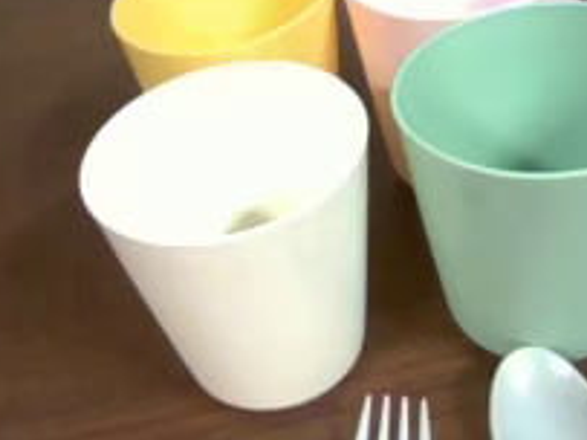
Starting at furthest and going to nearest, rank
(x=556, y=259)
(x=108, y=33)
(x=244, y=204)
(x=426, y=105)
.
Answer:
1. (x=108, y=33)
2. (x=244, y=204)
3. (x=426, y=105)
4. (x=556, y=259)

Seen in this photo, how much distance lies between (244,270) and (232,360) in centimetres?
4.4

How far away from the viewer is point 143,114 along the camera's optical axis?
0.269 meters

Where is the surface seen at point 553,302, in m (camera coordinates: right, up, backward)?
(0.068, -0.022, -0.252)

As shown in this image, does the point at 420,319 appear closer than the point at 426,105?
No

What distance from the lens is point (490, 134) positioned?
29.1 cm

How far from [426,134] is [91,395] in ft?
0.450

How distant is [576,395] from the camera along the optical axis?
0.259m

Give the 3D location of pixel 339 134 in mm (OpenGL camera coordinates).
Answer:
(12, 23, -261)

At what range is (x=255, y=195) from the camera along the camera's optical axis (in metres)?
0.301

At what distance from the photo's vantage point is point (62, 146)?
0.416m

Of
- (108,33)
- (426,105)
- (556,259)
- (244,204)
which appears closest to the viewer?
(556,259)

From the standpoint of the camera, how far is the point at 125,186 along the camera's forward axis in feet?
0.861

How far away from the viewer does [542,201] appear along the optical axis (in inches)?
8.78

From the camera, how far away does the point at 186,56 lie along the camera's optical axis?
0.288 metres

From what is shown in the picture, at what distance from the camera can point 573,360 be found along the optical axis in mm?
280

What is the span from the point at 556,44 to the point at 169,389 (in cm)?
15.7

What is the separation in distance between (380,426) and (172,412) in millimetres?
66

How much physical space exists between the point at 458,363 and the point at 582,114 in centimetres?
8.2

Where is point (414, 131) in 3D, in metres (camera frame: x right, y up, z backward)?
(0.032, 0.023, -0.258)

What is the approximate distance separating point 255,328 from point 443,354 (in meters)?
0.071

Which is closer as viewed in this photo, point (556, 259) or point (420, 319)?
point (556, 259)
